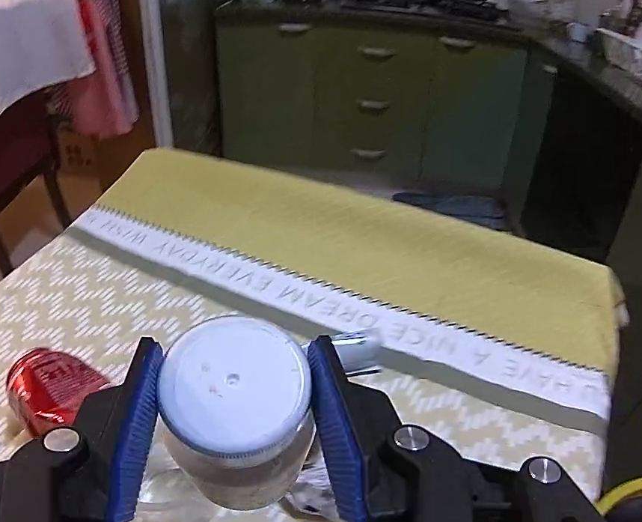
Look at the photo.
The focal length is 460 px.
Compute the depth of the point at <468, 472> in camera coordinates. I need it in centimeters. around 7.4 cm
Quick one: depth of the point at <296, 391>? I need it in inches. around 4.2 in
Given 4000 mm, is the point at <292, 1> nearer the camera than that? yes
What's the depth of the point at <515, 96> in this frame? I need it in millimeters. around 1722 mm
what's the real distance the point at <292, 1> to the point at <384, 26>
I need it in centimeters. around 40.8 cm
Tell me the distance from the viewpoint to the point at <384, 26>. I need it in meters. around 1.623 m
